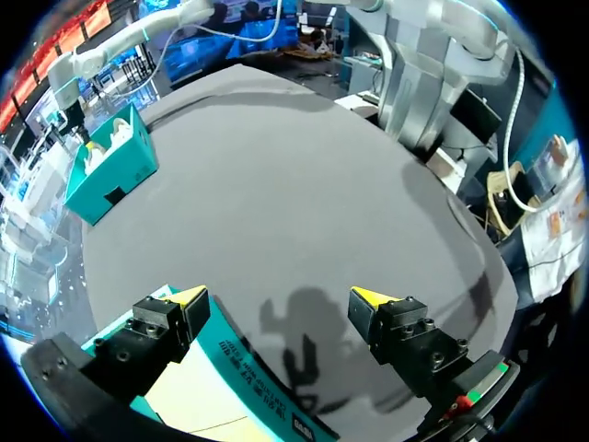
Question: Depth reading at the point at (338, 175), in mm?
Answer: It's about 421 mm away.

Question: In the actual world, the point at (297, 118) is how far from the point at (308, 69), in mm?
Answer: That's roughly 2856 mm.

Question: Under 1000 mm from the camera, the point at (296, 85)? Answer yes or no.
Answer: yes

